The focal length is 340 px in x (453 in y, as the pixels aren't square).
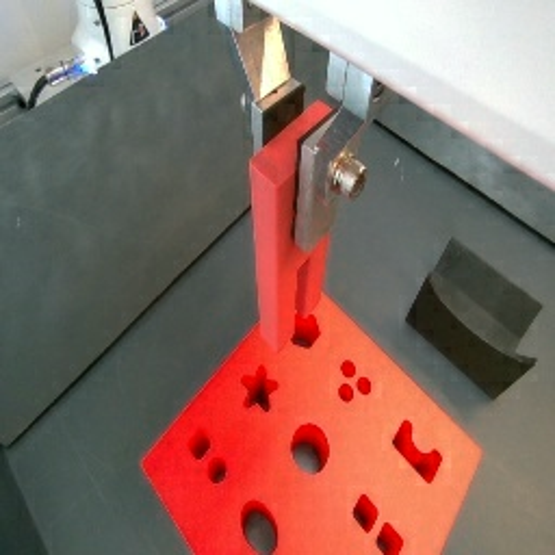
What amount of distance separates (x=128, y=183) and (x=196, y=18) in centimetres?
18.5

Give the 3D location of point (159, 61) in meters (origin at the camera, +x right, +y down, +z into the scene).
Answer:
(-0.139, -0.204, 0.419)

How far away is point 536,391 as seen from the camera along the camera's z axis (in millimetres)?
398

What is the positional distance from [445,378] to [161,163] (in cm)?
40.3

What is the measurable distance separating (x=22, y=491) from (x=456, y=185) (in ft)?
2.14

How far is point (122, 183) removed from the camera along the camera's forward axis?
1.333 feet

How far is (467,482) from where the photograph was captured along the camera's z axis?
0.31 m

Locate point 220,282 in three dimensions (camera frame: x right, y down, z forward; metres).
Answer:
(-0.068, 0.003, 0.457)

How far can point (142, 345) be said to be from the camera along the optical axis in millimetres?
417

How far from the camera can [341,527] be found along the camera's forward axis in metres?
0.29

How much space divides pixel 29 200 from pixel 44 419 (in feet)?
0.60

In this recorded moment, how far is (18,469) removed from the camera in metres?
0.35

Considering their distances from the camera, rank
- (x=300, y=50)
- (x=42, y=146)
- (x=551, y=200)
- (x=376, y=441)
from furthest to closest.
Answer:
(x=300, y=50) > (x=551, y=200) > (x=42, y=146) > (x=376, y=441)

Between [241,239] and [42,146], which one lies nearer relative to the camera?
[42,146]

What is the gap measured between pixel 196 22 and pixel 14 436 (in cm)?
42.5

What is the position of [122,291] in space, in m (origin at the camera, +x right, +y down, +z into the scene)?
(-0.181, 0.011, 0.413)

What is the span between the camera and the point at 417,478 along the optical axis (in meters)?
0.31

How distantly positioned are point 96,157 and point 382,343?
0.38m

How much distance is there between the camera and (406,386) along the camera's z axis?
34.5 cm

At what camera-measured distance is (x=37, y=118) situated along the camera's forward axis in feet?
1.16

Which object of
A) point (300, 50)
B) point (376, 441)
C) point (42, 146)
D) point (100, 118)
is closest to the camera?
point (376, 441)

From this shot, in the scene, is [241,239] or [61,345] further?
[241,239]
